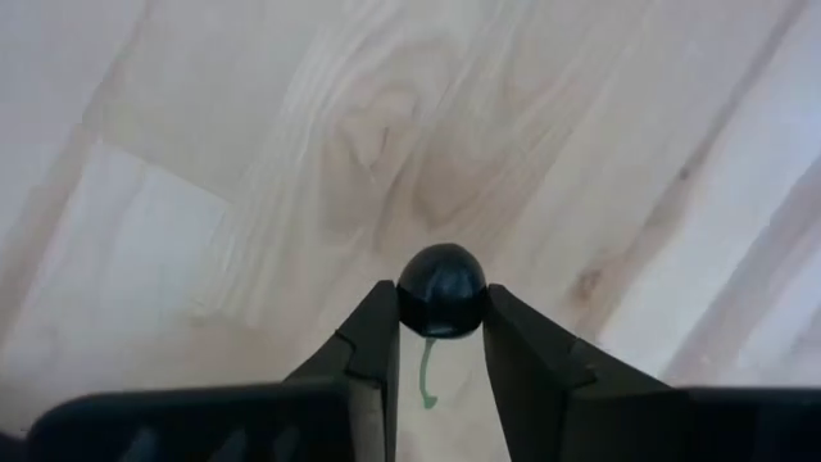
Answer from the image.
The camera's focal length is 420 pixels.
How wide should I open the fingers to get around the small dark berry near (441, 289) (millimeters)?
20 mm

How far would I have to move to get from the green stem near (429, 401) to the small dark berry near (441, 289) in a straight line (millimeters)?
91 mm

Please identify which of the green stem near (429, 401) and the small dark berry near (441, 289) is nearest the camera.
the small dark berry

